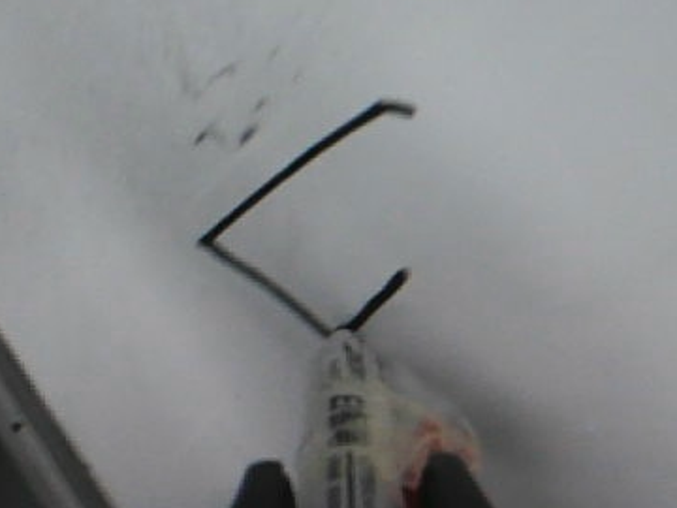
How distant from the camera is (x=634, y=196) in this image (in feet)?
0.556

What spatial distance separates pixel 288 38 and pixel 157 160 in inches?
1.81

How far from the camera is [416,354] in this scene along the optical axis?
193mm

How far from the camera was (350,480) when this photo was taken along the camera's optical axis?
0.346 ft

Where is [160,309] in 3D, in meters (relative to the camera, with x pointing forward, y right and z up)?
(0.227, -0.044, -0.014)

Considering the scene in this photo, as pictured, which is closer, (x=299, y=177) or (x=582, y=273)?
(x=582, y=273)

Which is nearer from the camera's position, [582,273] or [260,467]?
[260,467]

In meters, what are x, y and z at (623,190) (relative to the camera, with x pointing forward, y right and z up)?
(0.170, 0.053, 0.012)

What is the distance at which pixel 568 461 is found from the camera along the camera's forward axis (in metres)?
0.178

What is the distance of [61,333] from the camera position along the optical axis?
0.807 ft

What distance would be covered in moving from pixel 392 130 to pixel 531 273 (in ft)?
0.137

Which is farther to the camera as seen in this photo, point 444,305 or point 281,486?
point 444,305

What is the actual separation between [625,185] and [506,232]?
24mm

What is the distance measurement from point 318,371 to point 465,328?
0.036 m

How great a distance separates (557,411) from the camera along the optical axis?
179 mm

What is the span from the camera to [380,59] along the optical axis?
0.633 ft

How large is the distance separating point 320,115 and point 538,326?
0.214 feet

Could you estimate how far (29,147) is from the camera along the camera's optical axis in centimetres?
24.6

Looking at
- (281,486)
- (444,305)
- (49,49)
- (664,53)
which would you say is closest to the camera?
(281,486)

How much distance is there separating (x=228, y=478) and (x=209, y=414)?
16 millimetres

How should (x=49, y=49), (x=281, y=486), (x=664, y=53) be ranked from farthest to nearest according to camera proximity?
(x=49, y=49)
(x=664, y=53)
(x=281, y=486)

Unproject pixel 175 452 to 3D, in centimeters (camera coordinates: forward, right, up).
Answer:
(22.8, -4.0, -4.9)

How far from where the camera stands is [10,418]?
25.3cm
